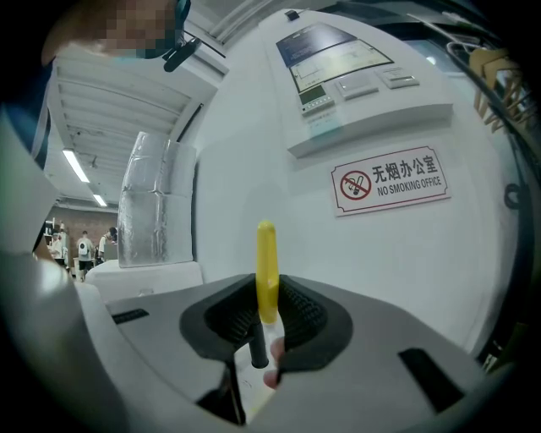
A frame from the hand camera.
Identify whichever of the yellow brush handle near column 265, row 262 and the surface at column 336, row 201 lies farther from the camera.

The surface at column 336, row 201

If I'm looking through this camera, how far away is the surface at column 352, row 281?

8.6in

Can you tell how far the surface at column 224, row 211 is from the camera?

19.2in

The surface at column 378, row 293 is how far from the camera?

7.2in

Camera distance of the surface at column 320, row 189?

11.2in

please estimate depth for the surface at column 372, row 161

8.6in

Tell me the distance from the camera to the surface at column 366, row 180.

8.9in

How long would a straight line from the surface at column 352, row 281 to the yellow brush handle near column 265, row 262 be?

9.2in

